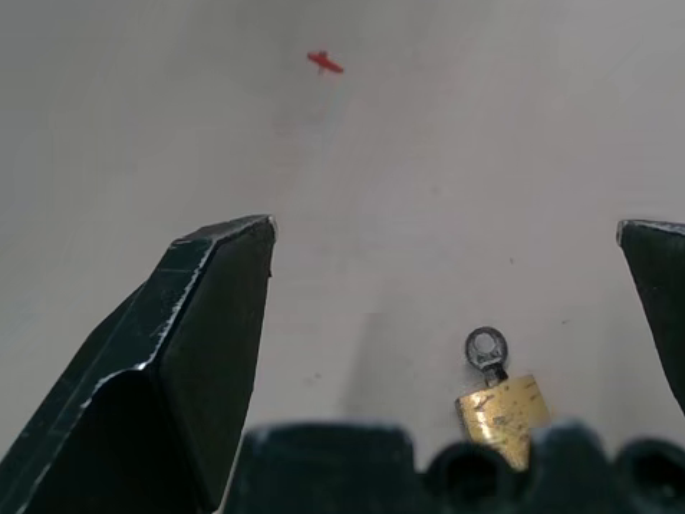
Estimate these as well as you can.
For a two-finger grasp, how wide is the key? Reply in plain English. Measured across, the key comes to 1.2 centimetres.
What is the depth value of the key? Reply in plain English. The depth of the key is 16.3 centimetres.
